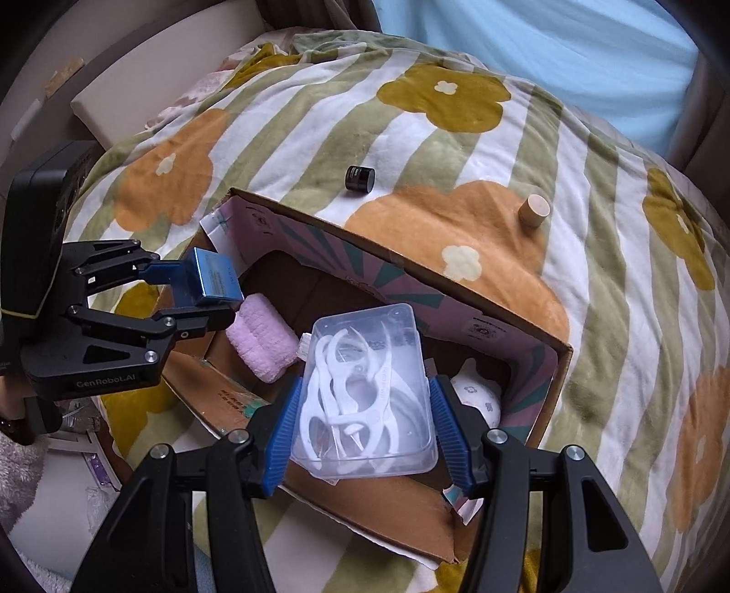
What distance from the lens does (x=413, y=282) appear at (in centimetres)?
19.0

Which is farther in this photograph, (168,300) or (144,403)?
(144,403)

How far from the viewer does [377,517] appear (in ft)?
0.472

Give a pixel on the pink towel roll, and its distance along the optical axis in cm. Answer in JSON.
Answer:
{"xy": [262, 339], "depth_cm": 25.4}

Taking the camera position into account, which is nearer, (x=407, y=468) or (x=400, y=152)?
(x=407, y=468)

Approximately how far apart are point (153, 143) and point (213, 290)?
0.533 meters

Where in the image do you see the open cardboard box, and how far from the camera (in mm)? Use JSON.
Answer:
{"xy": [514, 319], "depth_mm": 160}

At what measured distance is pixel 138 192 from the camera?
1.166 feet

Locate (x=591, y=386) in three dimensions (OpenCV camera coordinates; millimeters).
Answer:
(229, 77, 205)

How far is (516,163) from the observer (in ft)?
1.061

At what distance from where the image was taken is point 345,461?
97mm

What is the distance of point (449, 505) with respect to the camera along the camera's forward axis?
0.597 ft

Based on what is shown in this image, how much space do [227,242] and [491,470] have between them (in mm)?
271

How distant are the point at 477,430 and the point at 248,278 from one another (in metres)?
0.288

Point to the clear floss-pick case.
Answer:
(366, 393)

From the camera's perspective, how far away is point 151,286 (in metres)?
0.328

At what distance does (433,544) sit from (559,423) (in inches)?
6.42

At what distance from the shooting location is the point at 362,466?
9.8cm

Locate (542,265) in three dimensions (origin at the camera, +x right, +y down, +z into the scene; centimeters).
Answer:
(20.2, -5.2, 26.9)

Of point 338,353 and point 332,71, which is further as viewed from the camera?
point 332,71
